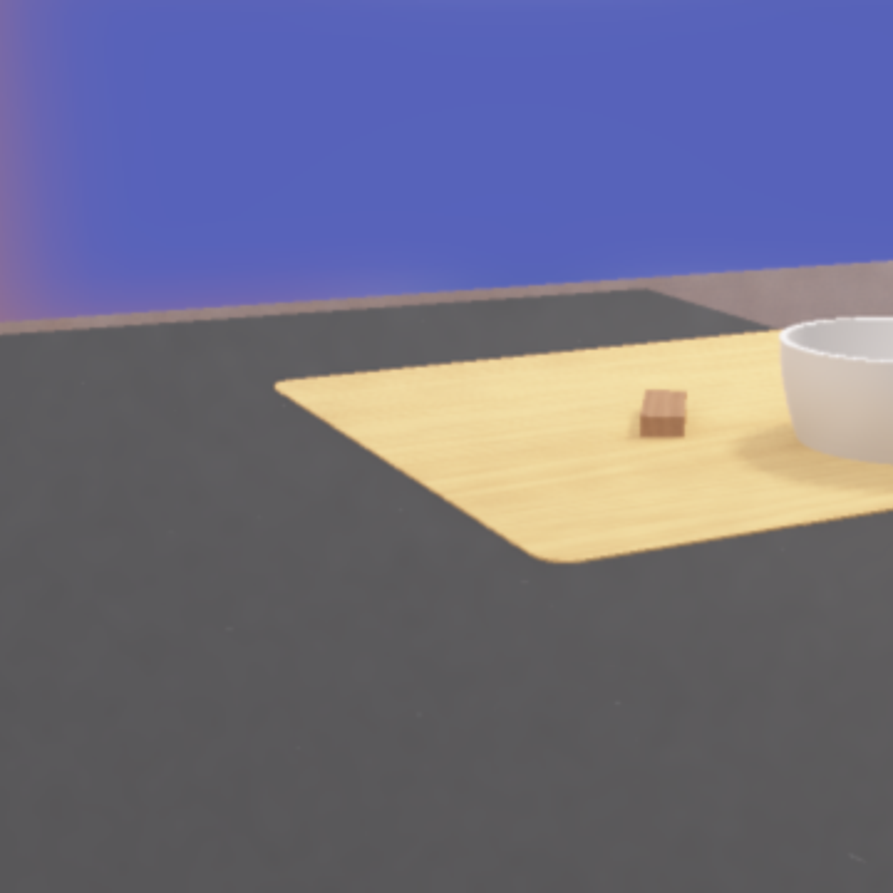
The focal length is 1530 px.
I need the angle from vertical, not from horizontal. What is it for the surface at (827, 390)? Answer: approx. 8 degrees
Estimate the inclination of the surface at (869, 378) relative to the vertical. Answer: approx. 4 degrees
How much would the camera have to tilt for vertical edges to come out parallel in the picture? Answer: approx. 15 degrees
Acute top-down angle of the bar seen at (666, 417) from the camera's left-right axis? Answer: approx. 80 degrees
